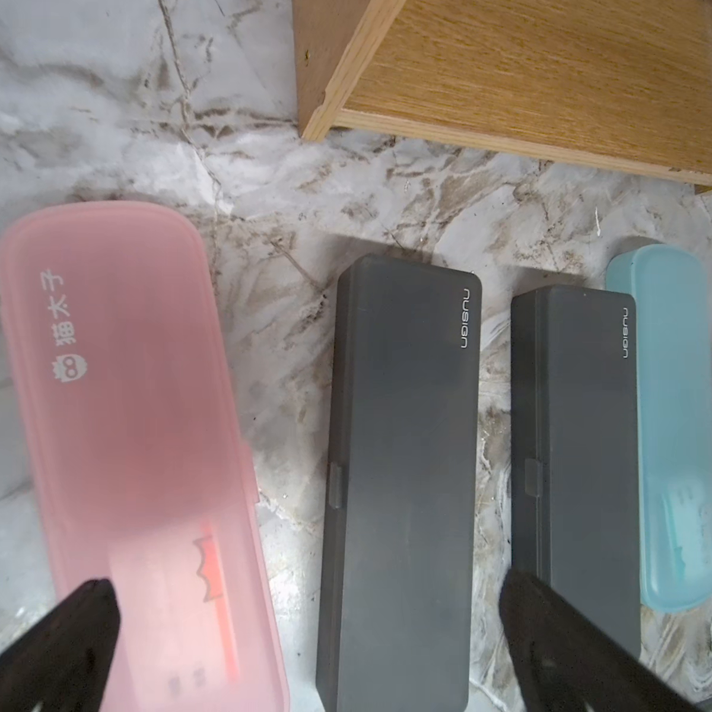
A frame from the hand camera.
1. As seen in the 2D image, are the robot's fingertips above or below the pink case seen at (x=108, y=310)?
below
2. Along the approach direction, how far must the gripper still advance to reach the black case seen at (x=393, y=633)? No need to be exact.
0.04 m
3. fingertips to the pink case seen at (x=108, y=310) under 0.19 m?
yep
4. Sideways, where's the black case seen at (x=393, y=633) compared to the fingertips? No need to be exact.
right: 0.04 m
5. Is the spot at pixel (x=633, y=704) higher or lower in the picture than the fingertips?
lower
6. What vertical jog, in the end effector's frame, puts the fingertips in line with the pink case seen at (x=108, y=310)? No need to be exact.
up: 0.04 m
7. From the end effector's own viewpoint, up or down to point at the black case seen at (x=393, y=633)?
down
